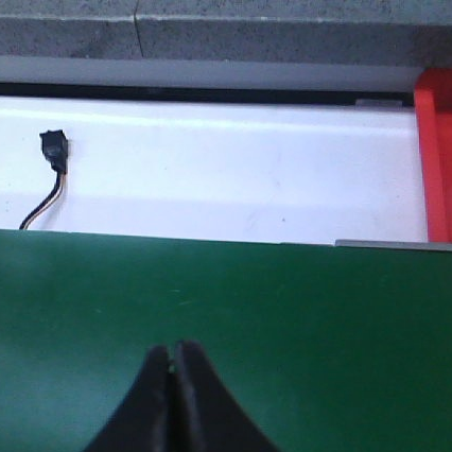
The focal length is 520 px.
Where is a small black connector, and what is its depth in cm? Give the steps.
Position in the image: (53, 140)
Opposite edges: (42, 153), (68, 151)
Span in the image = √((68 − 42)² + (153 − 151)²) = 26 px
Real span ≈ 2.2 cm
Distance from the camera = focal length × real span ÷ span in the image = 520 × 2.2 ÷ 26 = 44.0 cm
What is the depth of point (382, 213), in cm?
39.8
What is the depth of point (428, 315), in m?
0.290
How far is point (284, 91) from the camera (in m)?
0.465
